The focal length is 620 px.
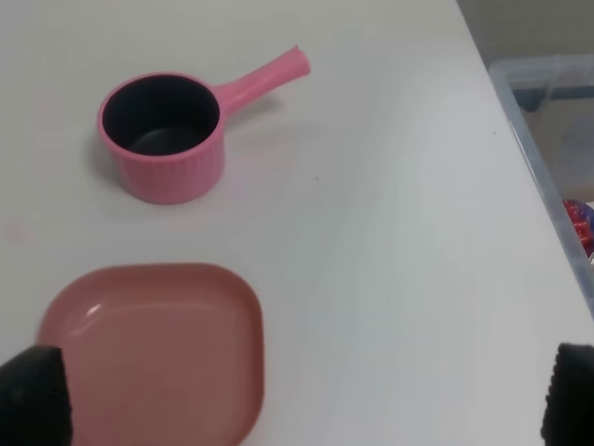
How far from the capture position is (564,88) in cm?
61.0

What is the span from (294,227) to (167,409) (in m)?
0.158

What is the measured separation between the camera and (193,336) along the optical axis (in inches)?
15.83

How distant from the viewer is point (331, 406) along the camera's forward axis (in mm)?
375

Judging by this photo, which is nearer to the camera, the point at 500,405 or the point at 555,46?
the point at 500,405

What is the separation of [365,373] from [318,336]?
0.127 feet

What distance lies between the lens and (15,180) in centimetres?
47.5

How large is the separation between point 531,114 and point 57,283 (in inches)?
18.46

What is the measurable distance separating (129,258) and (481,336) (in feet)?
0.802

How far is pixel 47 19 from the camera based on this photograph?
0.595 meters

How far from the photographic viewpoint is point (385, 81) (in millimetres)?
561

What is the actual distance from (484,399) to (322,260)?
140 millimetres

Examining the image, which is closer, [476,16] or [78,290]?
[78,290]

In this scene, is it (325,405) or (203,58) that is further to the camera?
(203,58)

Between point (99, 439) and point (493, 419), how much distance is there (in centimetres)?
23.2

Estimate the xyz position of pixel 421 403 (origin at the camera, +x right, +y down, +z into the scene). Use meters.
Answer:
(0.076, 0.109, 0.378)

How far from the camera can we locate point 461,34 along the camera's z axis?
23.83 inches

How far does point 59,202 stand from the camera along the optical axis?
0.463 metres

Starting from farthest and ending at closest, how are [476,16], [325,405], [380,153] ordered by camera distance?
[476,16] > [380,153] > [325,405]

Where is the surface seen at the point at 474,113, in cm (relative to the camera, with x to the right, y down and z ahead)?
(15.3, -9.4, 53.9)

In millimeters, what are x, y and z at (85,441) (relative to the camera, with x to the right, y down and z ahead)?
(-123, 126, 360)

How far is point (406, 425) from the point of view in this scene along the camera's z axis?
36.9 centimetres

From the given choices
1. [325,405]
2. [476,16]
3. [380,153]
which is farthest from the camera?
[476,16]
